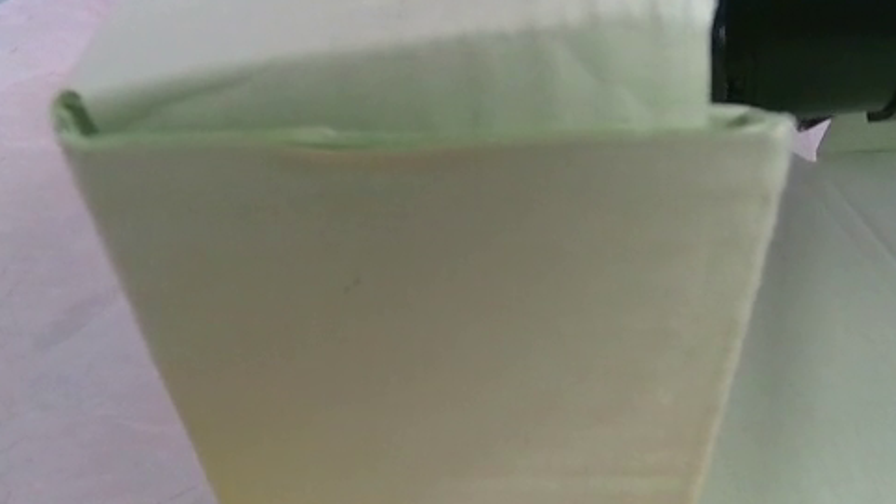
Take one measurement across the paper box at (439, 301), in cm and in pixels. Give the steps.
True span ≈ 4.2 cm
Edges: (131, 301), (751, 301)
Span in the image = 751 − 131 = 620 px
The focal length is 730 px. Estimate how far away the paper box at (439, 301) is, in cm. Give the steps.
Depth = focal length × true span / span in the image = 730 × 4.2 / 620 = 4.9 cm
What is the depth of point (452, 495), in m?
0.061
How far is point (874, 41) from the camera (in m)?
0.135
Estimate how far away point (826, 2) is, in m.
0.133
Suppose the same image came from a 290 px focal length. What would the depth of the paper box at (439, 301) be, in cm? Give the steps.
Depth = focal length × true span / span in the image = 290 × 4.2 / 620 = 2.0 cm
